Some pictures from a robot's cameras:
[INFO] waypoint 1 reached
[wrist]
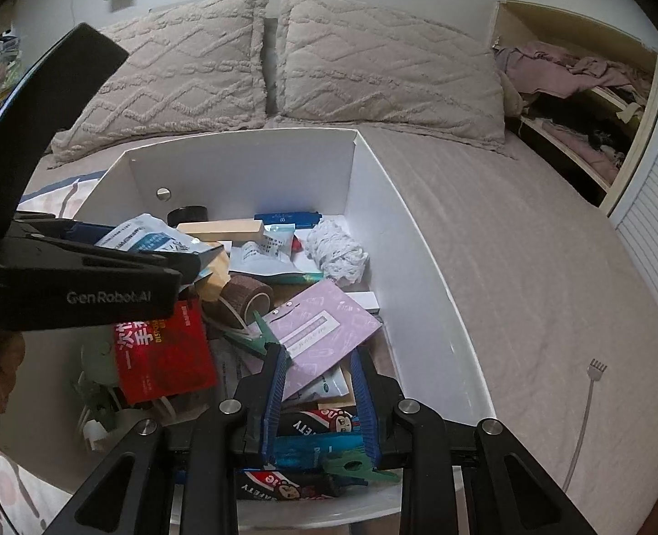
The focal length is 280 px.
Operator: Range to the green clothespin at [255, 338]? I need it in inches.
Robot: 7.2 in
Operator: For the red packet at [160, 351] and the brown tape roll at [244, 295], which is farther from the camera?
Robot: the brown tape roll
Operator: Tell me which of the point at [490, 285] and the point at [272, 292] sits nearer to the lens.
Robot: the point at [272, 292]
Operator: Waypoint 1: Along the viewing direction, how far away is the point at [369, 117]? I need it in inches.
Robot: 24.7 in
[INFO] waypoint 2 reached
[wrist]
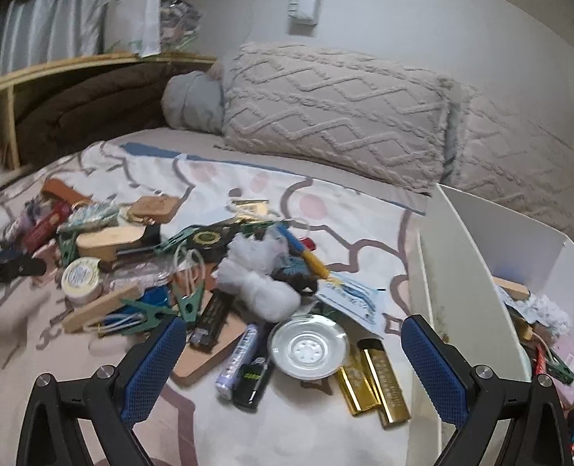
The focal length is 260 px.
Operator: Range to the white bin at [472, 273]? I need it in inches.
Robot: 5.6 in
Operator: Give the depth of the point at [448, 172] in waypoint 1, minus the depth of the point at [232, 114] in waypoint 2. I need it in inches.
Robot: -7.5 in
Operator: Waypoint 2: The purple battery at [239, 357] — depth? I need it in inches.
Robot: 6.6 in
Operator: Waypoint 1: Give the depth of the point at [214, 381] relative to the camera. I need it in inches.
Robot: 6.3 in
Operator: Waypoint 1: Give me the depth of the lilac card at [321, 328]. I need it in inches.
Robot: 7.8 in
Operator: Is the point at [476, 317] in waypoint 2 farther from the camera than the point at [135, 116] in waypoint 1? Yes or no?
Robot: no
